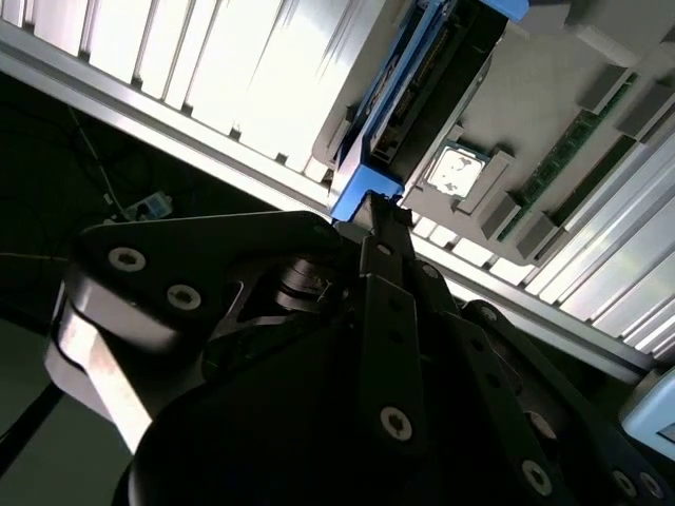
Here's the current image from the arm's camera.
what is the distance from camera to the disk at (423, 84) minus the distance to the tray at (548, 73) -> -128 mm.
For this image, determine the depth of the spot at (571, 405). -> 96 mm.
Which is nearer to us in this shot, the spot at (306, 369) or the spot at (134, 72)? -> The spot at (306, 369).
